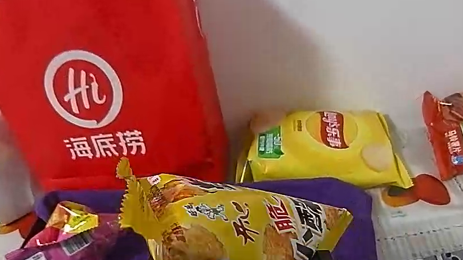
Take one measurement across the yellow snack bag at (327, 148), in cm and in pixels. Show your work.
Real size ≈ 16.2 cm
Endpoints: (249, 147), (394, 149)
Size in pixels = √((394 − 249)² + (149 − 147)²) = 145 px
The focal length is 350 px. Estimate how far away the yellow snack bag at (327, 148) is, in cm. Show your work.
Distance = focal length × real size / size in pixels = 350 × 16.2 / 145 = 39.1 cm
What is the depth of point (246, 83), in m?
0.42
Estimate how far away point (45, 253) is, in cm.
28.0
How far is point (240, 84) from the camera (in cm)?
41.9
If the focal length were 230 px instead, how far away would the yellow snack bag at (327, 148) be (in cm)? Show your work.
Distance = focal length × real size / size in pixels = 230 × 16.2 / 145 = 25.7 cm
